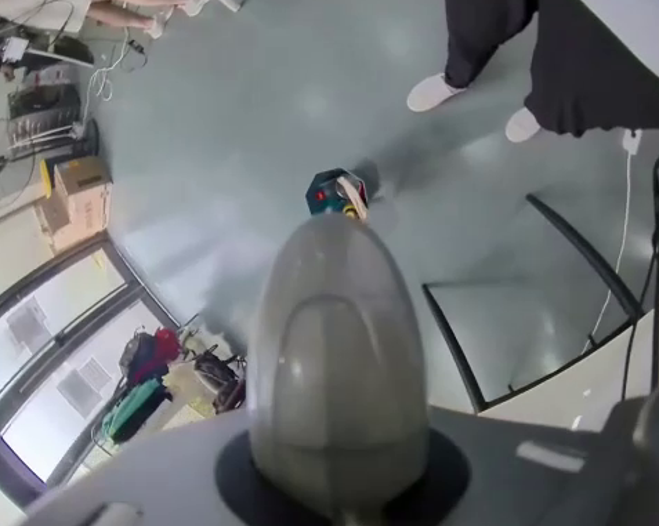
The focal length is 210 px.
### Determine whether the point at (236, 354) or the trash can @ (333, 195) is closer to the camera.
It's the trash can @ (333, 195).

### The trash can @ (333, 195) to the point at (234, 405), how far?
Just about 199.0 cm.

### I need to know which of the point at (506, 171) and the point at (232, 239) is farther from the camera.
It's the point at (232, 239).

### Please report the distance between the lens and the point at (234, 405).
About 158.2 cm.

